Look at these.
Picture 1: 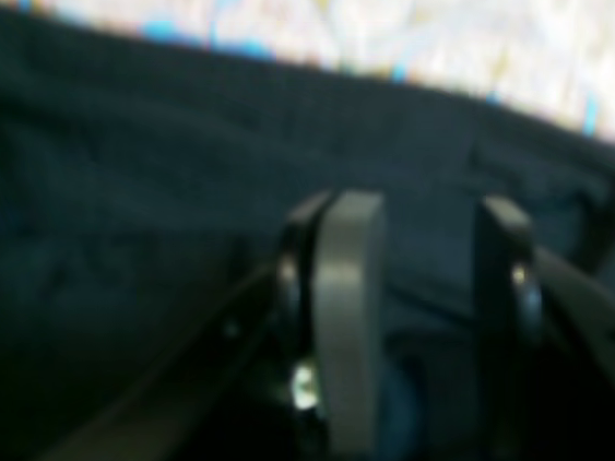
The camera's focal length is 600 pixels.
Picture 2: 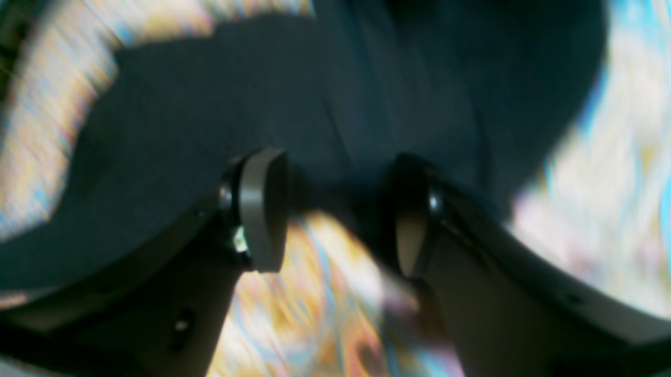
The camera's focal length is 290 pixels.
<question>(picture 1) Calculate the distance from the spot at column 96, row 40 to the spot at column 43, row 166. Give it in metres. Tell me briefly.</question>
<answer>approx 0.064 m</answer>
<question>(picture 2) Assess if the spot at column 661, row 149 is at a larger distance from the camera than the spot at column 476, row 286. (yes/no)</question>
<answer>yes</answer>
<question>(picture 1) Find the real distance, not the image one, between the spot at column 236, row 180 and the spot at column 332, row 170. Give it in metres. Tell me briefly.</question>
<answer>Looks like 0.036 m.</answer>
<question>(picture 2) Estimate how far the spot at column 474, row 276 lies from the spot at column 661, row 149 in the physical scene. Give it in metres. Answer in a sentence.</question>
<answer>They're about 0.113 m apart.</answer>
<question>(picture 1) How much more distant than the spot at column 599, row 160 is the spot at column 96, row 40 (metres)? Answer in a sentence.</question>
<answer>The gap is 0.058 m.</answer>
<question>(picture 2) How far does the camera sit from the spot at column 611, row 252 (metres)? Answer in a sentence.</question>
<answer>It's about 0.116 m away.</answer>
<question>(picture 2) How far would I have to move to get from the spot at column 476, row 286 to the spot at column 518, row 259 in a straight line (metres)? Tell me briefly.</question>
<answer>approx 0.012 m</answer>
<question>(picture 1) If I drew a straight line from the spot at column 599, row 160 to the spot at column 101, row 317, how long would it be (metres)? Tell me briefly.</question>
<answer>0.185 m</answer>
